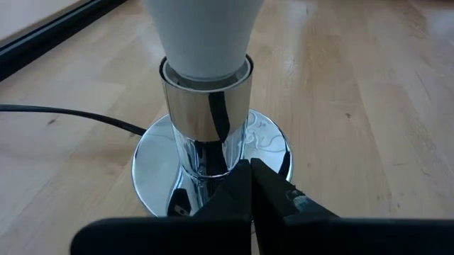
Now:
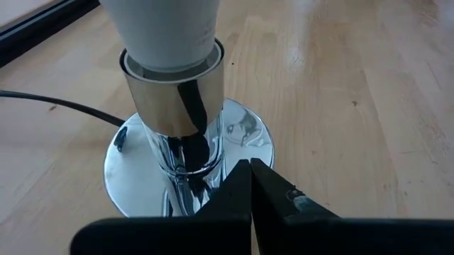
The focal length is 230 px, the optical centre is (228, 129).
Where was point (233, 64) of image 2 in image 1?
hidden
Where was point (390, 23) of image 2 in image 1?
[382, 35]
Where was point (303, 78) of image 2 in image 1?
[298, 91]
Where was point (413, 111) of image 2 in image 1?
[405, 123]
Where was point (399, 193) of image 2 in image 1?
[393, 205]
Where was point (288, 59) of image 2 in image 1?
[283, 72]
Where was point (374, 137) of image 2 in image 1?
[367, 149]
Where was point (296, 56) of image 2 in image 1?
[291, 69]
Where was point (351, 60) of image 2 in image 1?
[344, 73]
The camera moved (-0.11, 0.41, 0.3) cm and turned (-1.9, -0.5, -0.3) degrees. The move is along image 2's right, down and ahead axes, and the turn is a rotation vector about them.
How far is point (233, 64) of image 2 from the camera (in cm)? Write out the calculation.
Match in image 1: hidden, so can't triangulate
Estimated depth ≈ 22.2 cm
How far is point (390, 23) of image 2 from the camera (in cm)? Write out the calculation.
Match in image 1: (382, 35)
Lens distortion: small
With the camera's turn undone = (382, 35) rotated by (1.9, 0.5, 0.3) degrees = (388, 26)
Shift in y = 26 - 23 = 3 px, too small to triangulate
Estimated depth ≈ 28.3 cm
